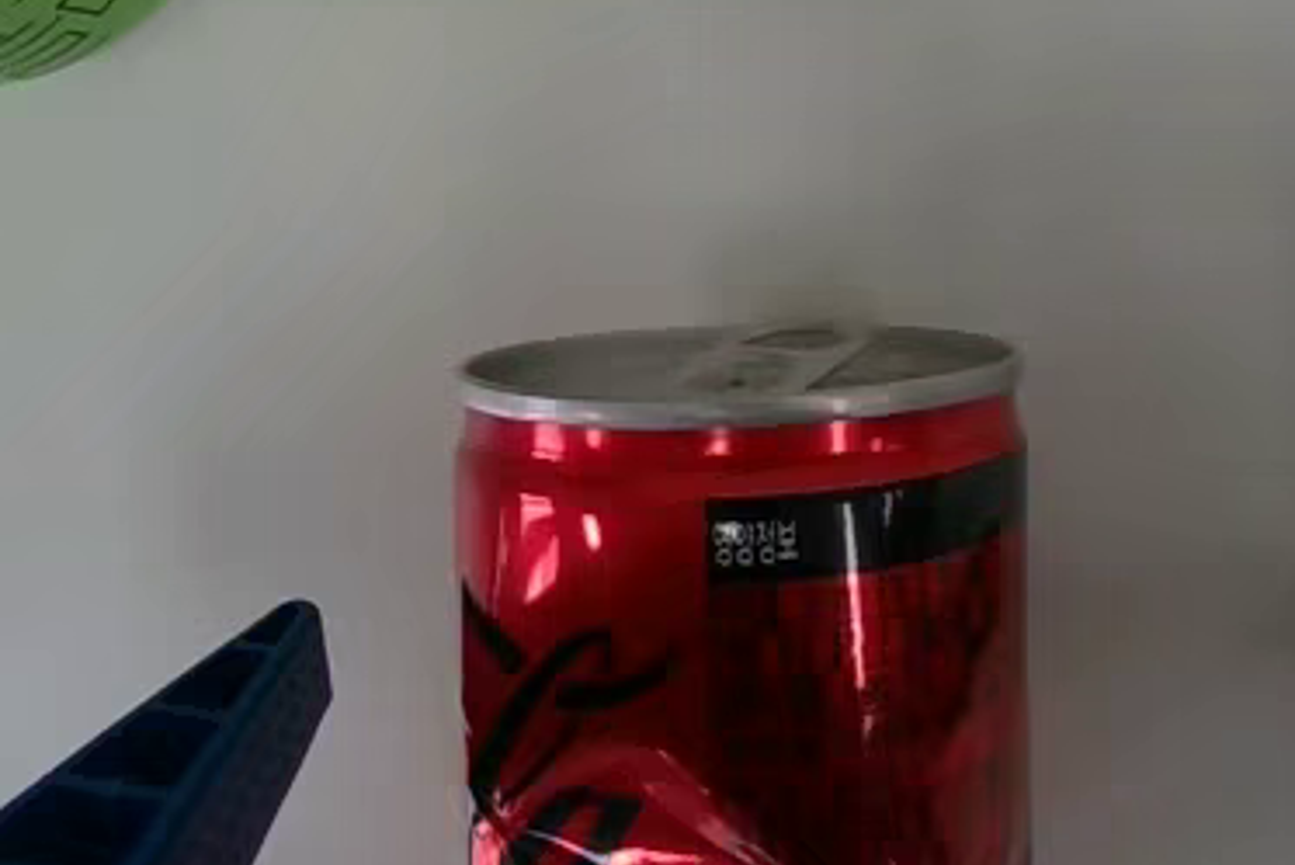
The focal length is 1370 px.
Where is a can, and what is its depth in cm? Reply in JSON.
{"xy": [748, 821], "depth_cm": 10.4}
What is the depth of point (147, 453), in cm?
17.1
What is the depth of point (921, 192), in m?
0.151
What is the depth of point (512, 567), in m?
0.110
